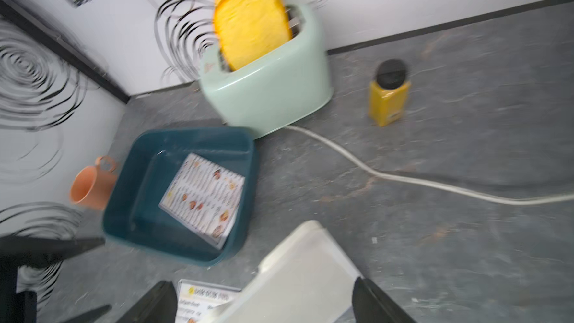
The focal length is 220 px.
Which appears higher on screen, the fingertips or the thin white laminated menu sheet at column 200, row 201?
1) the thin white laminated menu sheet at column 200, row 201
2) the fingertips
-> 1
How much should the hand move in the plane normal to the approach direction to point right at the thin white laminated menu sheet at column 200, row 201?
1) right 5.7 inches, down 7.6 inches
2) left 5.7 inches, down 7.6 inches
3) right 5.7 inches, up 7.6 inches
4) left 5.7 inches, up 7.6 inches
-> 2
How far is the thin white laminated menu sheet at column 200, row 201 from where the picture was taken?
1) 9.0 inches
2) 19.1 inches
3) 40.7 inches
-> 2
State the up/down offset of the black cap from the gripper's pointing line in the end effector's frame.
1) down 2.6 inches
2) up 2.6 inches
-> 2
